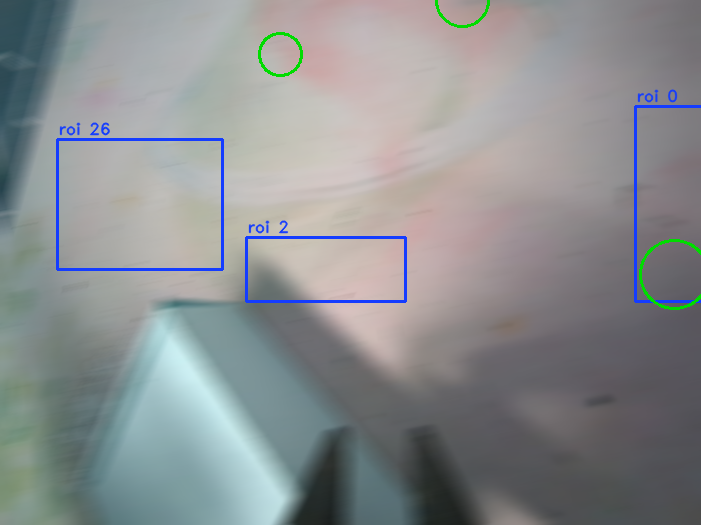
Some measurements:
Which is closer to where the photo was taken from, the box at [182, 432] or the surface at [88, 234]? The box at [182, 432].
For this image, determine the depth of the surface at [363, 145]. 0.147 meters.
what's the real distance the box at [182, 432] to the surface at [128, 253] 0.181 meters.
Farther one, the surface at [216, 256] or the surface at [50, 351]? The surface at [50, 351].
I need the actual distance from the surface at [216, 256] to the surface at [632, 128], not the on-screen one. 0.208 meters.
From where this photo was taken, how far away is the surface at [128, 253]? 0.251 meters.
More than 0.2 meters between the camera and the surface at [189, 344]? No.
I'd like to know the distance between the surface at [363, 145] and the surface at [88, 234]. 0.287 meters.
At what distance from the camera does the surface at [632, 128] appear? 0.093 meters.
